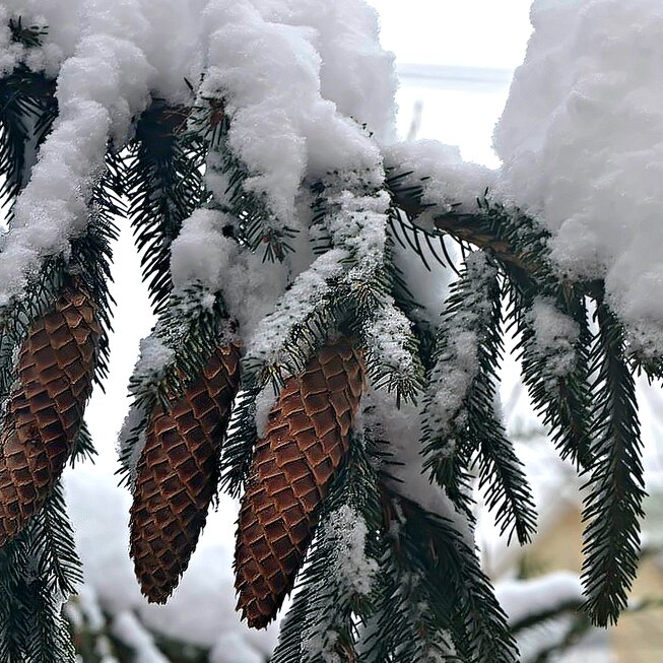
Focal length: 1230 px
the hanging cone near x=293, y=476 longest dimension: 12.3 cm
